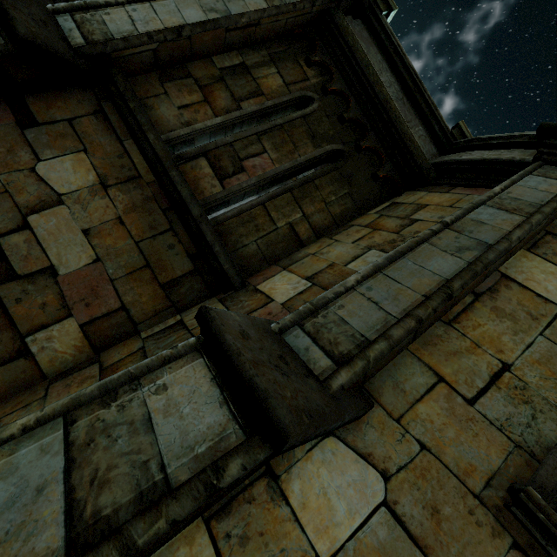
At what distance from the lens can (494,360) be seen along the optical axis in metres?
2.07

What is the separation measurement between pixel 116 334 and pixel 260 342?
2.00 metres

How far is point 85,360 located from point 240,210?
8.04 ft

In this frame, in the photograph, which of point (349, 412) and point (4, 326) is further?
point (4, 326)

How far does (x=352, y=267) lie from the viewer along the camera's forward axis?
3090mm

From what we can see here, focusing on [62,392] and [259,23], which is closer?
[62,392]

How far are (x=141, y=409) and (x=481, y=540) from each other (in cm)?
194

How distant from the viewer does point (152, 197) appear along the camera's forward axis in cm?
342

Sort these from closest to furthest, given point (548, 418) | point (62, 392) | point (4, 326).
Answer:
point (548, 418) → point (62, 392) → point (4, 326)

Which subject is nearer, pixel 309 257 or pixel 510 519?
pixel 510 519

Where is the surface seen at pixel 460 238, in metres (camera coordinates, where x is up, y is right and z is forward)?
(0.37, 1.68, 2.57)

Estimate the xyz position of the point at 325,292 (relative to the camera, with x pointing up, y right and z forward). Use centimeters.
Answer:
(-12, 40, 232)

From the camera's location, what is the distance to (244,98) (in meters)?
4.08

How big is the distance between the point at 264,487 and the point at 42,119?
4.27 metres

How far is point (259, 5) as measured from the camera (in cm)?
389

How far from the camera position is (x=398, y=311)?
209 centimetres

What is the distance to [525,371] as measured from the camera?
201 centimetres

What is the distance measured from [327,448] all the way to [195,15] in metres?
5.01

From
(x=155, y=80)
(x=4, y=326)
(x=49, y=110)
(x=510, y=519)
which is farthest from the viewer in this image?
(x=155, y=80)

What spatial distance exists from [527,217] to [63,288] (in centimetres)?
465

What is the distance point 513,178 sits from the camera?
10.2 feet

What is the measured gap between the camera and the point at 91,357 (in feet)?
9.39

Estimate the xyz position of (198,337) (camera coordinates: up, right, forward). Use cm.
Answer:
(-40, -54, 187)
